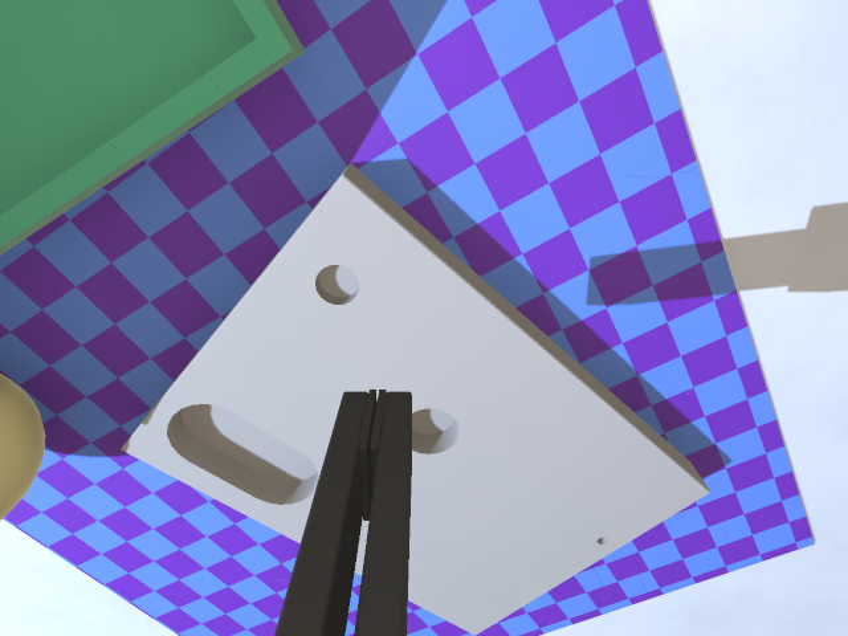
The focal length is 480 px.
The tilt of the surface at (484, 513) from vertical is 90°.
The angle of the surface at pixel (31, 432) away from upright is 16°.
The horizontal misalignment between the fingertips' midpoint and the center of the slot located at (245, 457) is 0.085 metres.
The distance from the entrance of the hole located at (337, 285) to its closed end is 0.006 metres.
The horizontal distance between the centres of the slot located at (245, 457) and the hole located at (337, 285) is 0.084 metres.
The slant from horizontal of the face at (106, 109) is 0°.
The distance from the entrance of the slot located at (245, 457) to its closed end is 0.012 metres.
